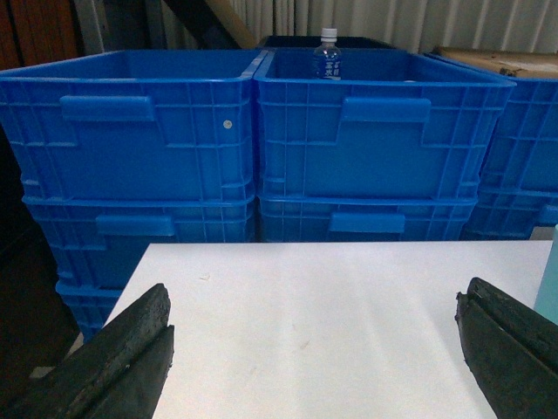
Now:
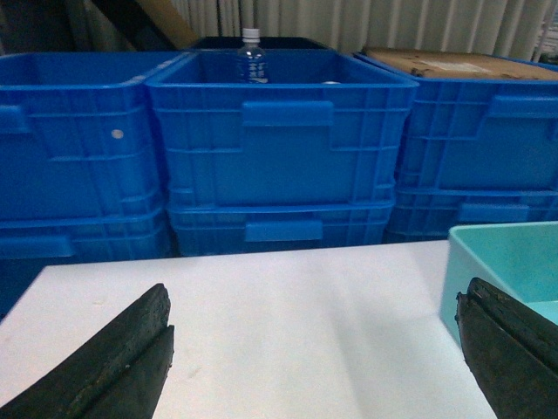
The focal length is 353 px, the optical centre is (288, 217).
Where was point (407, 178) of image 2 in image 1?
[489, 177]
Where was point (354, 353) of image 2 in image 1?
[451, 339]
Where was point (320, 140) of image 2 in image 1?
[412, 136]
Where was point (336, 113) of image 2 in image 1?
[431, 110]
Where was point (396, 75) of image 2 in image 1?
[485, 75]
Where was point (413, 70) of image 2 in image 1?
[503, 70]
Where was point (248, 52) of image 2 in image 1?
[325, 51]
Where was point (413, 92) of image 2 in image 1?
[510, 91]
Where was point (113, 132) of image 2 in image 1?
[224, 122]
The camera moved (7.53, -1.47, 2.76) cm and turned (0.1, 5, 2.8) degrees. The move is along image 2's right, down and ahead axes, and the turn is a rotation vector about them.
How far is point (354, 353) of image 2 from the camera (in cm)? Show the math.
In image 1: (451, 339)
Lens distortion: small
Corrected for the turn = (451, 339) rotated by (-0.1, -5, -2.8) degrees = (421, 328)
Parallax in x = 421 - 354 = 67 px
Pixels from centre = 421 - 288 = 133 px
Depth = (focal length * move right - pixels from centre * move ahead) / parallax = (353 * 7.53 - 133 * 2.76) / 67 = (2658.09 - 367.08) / 67 = 2291.01 / 67 = 34.2 cm
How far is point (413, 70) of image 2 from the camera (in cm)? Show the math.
In image 1: (503, 70)
Lens distortion: small
Corrected for the turn = (503, 70) rotated by (-0.1, -5, -2.8) degrees = (456, 68)
Parallax in x = 456 - 413 = 43 px
Pixels from centre = 456 - 288 = 168 px
Depth = (focal length * move right - pixels from centre * move ahead) / parallax = (353 * 7.53 - 168 * 2.76) / 43 = (2658.09 - 463.68) / 43 = 2194.41 / 43 = 51.0 cm
